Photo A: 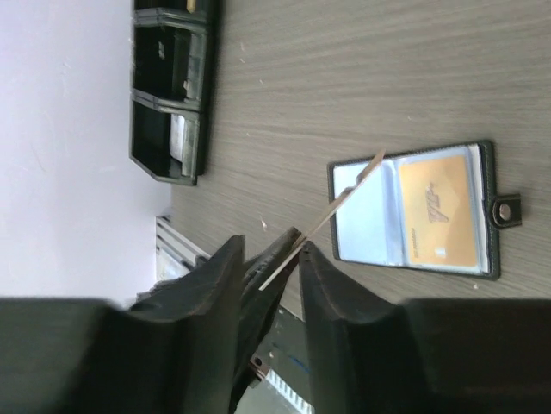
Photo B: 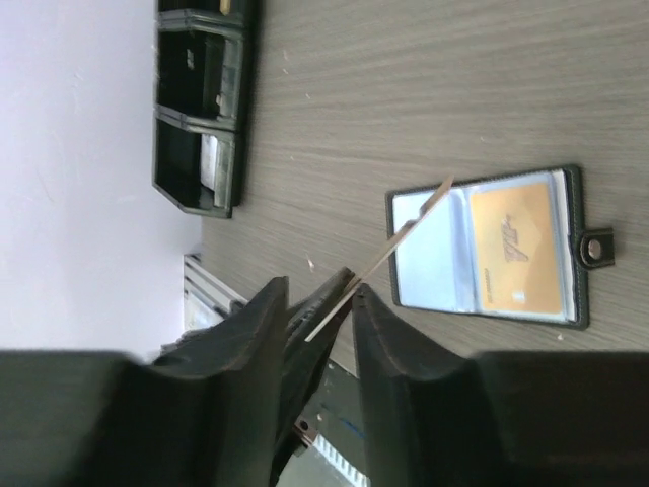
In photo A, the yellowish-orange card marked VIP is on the right.
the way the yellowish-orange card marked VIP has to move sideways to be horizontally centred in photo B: left.
